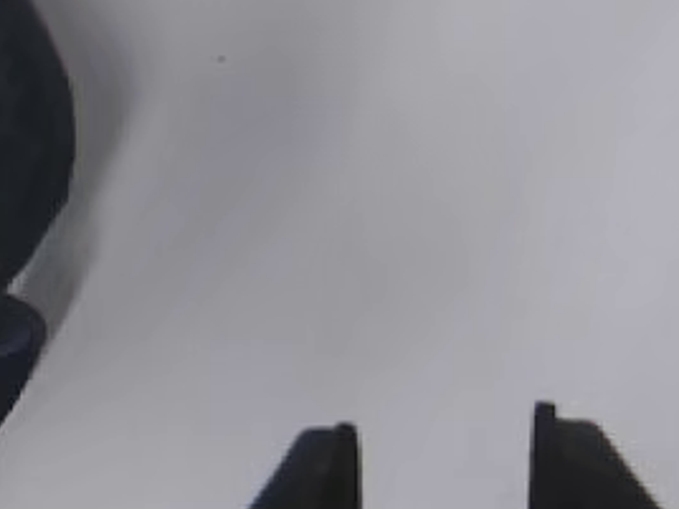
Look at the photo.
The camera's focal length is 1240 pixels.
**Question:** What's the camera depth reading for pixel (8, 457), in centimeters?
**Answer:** approximately 38.0 centimeters

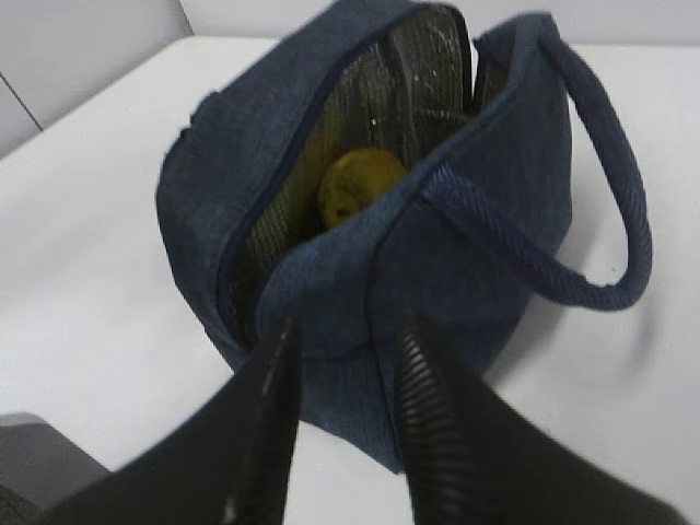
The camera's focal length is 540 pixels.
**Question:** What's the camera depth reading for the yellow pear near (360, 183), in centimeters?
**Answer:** approximately 33.6 centimeters

